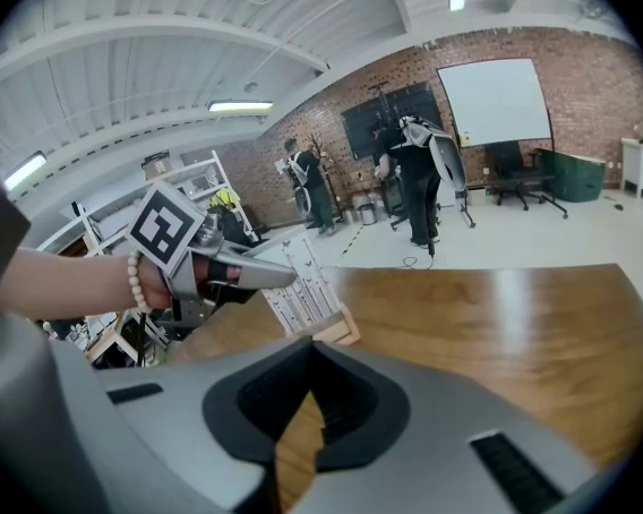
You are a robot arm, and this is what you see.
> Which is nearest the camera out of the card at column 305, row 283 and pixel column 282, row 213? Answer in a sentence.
For the card at column 305, row 283 versus pixel column 282, row 213, closer to the camera is the card at column 305, row 283.
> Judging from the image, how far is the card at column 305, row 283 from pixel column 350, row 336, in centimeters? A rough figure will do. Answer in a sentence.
The direct distance between the card at column 305, row 283 and pixel column 350, row 336 works out to 12cm.
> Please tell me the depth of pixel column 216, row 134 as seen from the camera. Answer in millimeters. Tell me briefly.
The camera is separated from pixel column 216, row 134 by 2512mm.
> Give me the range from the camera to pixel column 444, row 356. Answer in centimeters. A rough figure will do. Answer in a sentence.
The z-distance from the camera to pixel column 444, row 356 is 19cm.
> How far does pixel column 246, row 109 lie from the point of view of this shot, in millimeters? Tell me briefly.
Pixel column 246, row 109 is at a depth of 2625mm.
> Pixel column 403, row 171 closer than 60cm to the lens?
no
